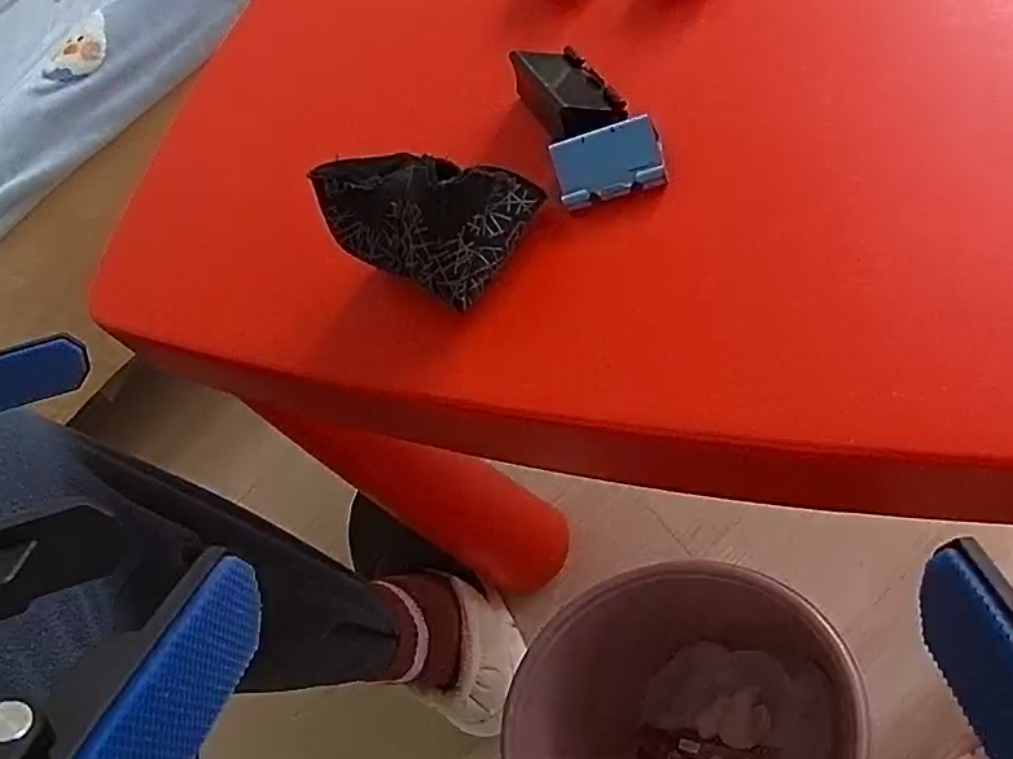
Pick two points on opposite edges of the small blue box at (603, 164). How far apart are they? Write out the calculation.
Physical size ≈ 3.3 cm
Endpoints: (554, 179), (662, 147)
Apparent size = sqrt((662 - 554)^2 + (179 - 147)^2) = 113 px
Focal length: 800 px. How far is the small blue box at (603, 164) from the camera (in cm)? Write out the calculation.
Depth = focal length * physical size / apparent size = 800 * 3.3 / 113 = 23.4 cm
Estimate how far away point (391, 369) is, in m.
0.235
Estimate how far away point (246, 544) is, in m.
0.392
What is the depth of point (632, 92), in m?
0.257
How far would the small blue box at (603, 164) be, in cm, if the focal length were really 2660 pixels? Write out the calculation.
Depth = focal length * physical size / apparent size = 2660 * 3.3 / 113 = 77.7 cm
